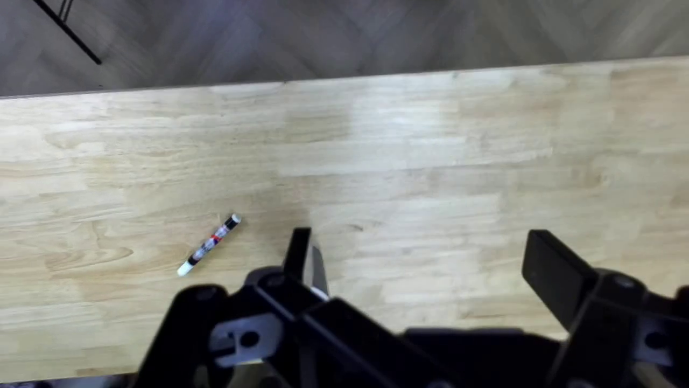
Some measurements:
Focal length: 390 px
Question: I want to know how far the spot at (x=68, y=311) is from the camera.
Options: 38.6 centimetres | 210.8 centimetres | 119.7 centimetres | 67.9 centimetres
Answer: 67.9 centimetres

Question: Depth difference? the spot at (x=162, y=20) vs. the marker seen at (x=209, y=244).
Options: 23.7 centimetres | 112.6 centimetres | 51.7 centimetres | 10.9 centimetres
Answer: 51.7 centimetres

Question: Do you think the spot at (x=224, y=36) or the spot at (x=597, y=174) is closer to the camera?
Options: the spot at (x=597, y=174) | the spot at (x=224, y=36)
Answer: the spot at (x=597, y=174)

